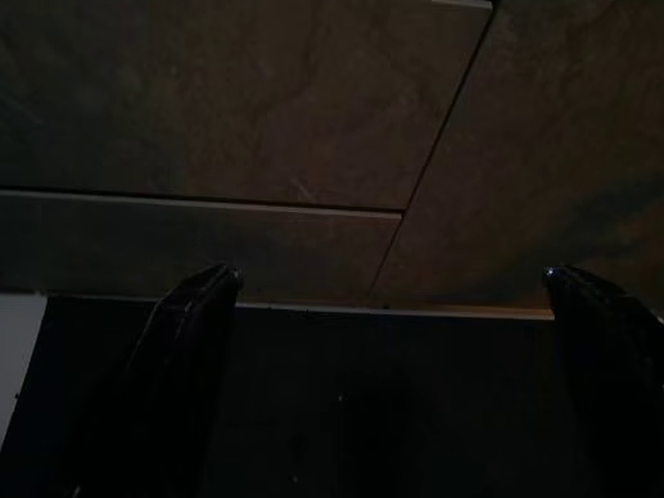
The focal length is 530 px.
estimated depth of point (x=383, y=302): 78.2 centimeters.
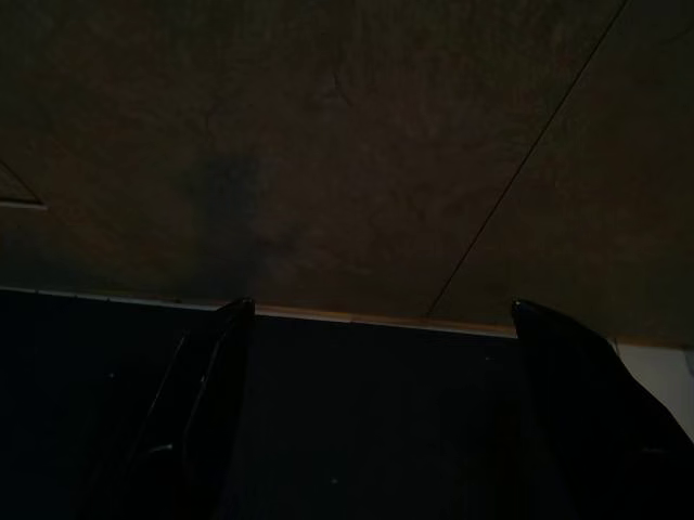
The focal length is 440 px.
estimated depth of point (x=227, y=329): 8.1 centimeters.
